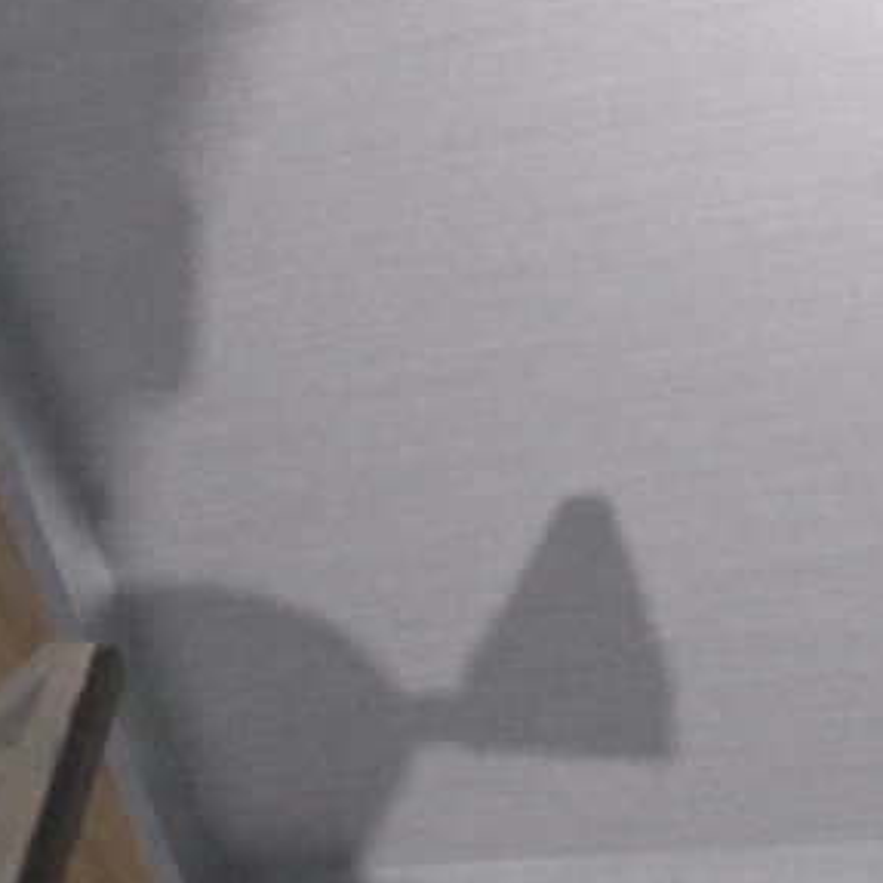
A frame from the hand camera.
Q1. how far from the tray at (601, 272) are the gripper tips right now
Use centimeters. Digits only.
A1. 10.6

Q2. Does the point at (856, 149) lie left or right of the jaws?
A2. right

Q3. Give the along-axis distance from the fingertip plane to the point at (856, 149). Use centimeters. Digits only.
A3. 10.2

